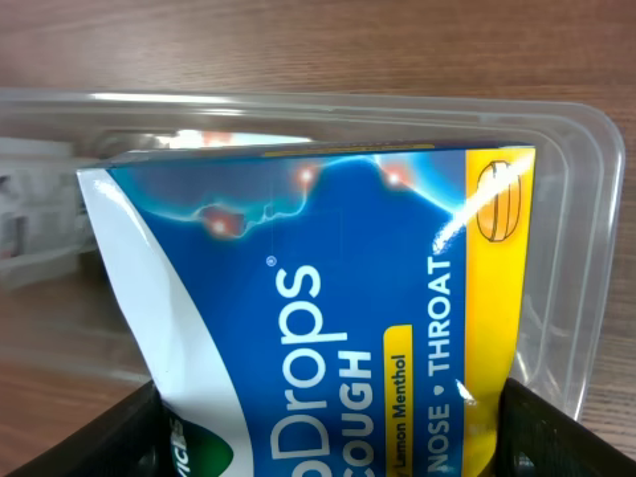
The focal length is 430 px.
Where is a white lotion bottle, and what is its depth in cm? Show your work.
Location: (7, 216)
Endpoints: (10, 155), (10, 266)
Apparent span = 266 - 155 = 111 px
Physical span ≈ 6.0 cm
Depth = focal length * physical span / apparent span = 430 * 6.0 / 111 = 23.2 cm
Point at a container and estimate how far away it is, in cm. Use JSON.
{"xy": [48, 323], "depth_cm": 33.3}
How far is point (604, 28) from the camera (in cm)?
22.5
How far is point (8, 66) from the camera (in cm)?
30.8
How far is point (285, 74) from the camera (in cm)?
26.5
